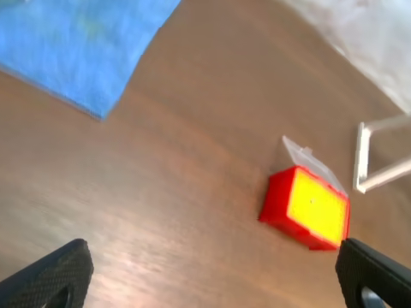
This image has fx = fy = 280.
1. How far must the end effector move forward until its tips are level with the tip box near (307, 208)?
25.6 cm
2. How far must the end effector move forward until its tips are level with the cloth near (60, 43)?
28.1 cm
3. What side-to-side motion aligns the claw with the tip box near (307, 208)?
12.6 cm right
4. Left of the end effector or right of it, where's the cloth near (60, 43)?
left
